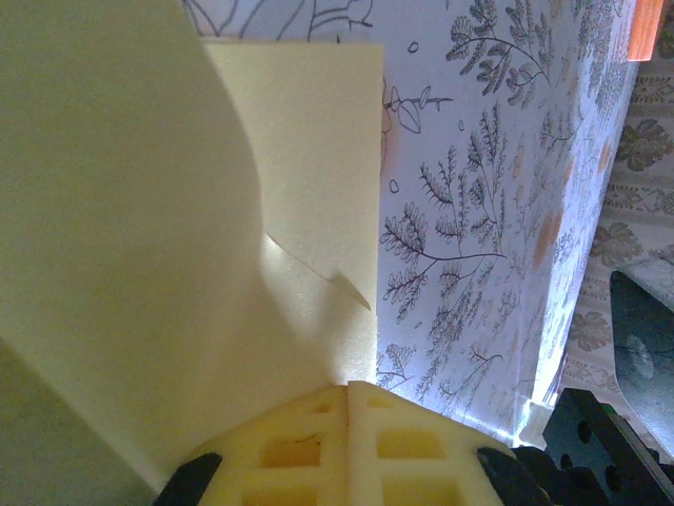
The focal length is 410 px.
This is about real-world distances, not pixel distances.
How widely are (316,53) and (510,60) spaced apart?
0.325 ft

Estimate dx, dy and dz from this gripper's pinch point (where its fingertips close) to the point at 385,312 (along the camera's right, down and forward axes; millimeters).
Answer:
(10, -19, 14)

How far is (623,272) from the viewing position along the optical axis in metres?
0.093

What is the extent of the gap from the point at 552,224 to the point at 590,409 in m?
0.171

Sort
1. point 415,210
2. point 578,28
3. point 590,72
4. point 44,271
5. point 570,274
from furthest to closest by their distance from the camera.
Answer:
1. point 570,274
2. point 590,72
3. point 578,28
4. point 415,210
5. point 44,271

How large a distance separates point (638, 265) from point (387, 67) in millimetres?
72

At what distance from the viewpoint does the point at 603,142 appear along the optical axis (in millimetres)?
388

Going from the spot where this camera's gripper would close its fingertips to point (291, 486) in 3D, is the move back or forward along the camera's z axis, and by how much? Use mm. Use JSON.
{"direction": "back", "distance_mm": 34}

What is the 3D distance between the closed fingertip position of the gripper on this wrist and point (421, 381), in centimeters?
5.7

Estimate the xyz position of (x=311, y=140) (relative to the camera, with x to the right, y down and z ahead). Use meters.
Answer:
(-0.005, -0.019, 0.068)

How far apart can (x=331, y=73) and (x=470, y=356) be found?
0.154 meters

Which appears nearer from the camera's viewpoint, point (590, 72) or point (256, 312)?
point (256, 312)

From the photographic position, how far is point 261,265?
0.217 ft

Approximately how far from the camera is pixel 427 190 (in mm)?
110

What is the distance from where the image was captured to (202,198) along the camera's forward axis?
55mm

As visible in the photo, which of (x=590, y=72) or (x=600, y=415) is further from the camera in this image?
(x=590, y=72)

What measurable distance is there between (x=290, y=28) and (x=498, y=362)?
0.230 m

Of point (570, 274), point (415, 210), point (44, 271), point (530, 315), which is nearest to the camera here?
point (44, 271)

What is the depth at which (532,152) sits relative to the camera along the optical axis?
188mm

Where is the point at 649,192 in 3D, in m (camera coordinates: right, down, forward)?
(0.422, -0.084, 0.555)

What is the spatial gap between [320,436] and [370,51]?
0.230 ft

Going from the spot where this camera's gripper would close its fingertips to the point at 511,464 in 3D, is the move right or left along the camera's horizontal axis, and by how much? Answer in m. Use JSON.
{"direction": "right", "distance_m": 0.023}

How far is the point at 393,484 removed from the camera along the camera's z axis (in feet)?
0.193

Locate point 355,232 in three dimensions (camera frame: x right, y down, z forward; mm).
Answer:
(3, -4, 85)

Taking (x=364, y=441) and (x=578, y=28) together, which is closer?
(x=364, y=441)

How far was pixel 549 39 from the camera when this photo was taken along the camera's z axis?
0.166 meters

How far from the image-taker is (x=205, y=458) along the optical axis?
0.063 m
